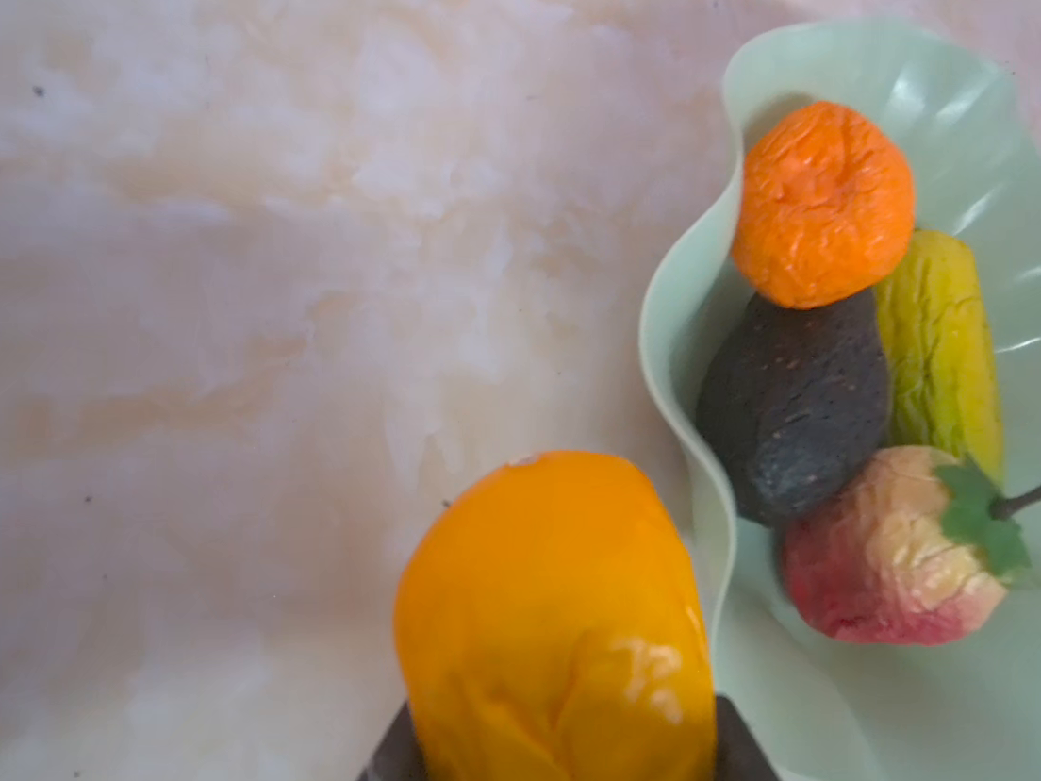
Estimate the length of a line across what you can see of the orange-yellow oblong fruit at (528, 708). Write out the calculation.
Physical size: about 3.7 cm
Edges: (415, 725), (712, 681)
Size in the image = sqrt((712 - 415)^2 + (725 - 681)^2) = 300 px
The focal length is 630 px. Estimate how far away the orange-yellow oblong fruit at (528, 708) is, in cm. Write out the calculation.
Distance = focal length * physical size / size in the image = 630 * 3.7 / 300 = 7.8 cm
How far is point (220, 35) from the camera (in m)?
0.159
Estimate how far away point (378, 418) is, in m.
0.164
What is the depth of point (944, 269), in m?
0.217
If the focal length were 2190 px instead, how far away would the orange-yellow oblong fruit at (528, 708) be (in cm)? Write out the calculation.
Distance = focal length * physical size / size in the image = 2190 * 3.7 / 300 = 27.0 cm
